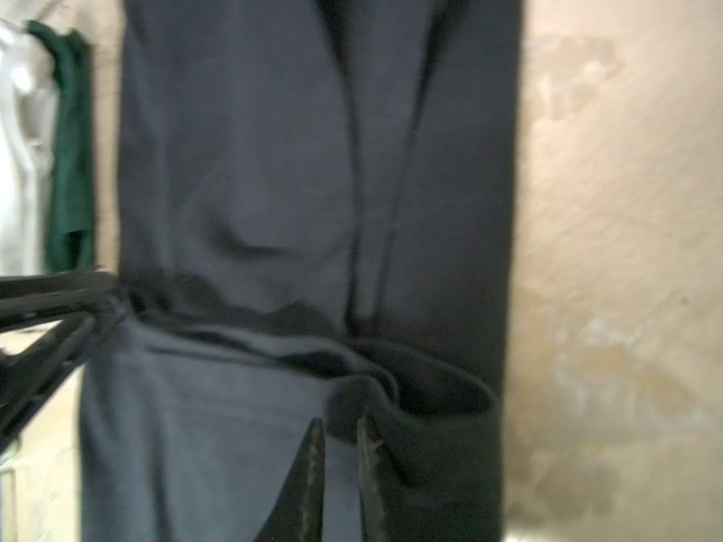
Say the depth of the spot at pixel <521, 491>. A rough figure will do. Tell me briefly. Around 9 cm.
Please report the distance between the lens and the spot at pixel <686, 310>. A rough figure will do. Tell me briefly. 8 cm.
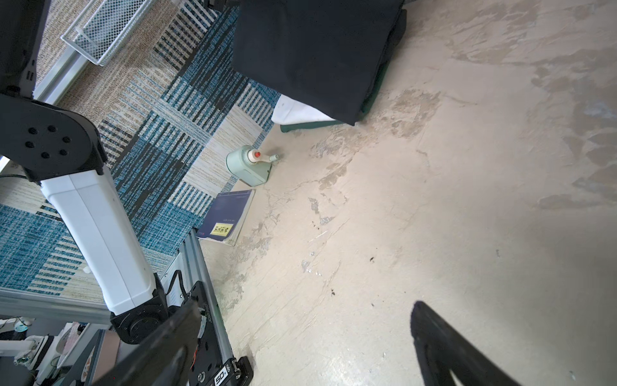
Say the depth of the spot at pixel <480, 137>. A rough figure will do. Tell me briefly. Around 25 cm.
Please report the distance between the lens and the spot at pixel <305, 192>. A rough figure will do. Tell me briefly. 40 cm.
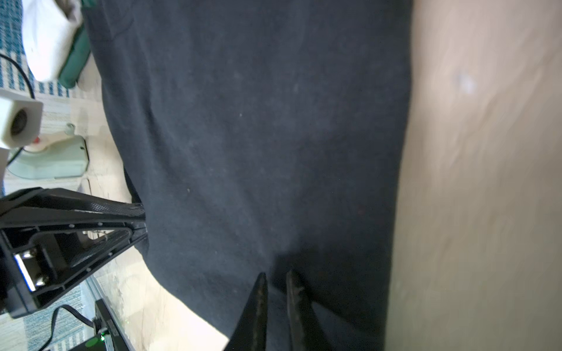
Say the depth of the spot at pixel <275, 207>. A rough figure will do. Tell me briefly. Around 9 cm.
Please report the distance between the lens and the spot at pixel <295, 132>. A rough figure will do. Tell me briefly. 8 cm.
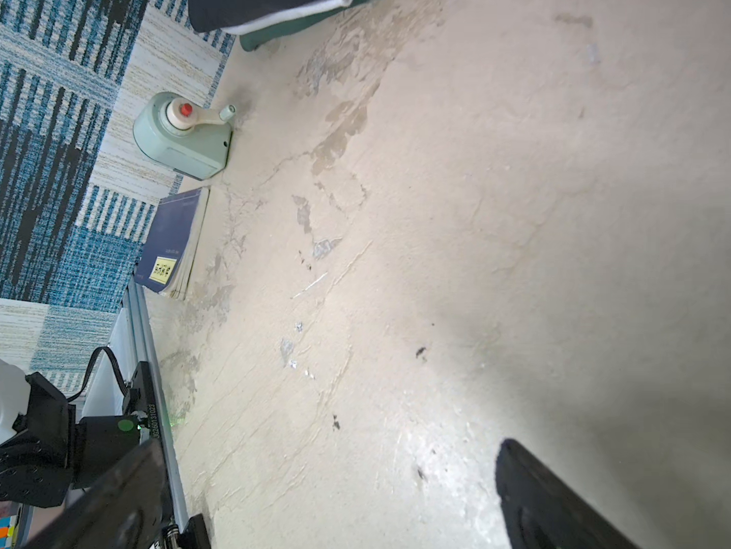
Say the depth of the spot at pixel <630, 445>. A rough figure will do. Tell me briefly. Around 11 cm.
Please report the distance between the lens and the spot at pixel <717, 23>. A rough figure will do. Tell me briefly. 12 cm.
